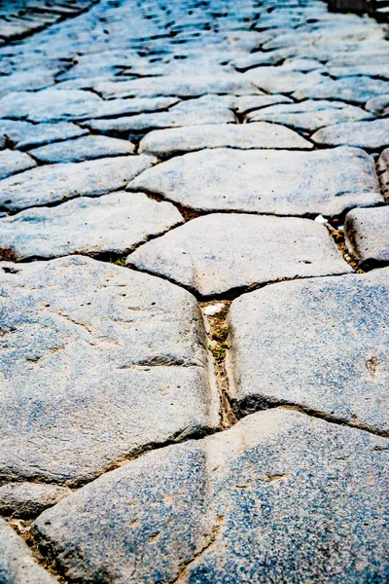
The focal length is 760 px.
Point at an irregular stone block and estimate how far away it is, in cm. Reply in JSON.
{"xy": [266, 181], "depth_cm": 217.1}
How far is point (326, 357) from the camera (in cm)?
160.9
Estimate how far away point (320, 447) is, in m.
1.454
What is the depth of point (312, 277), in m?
1.799
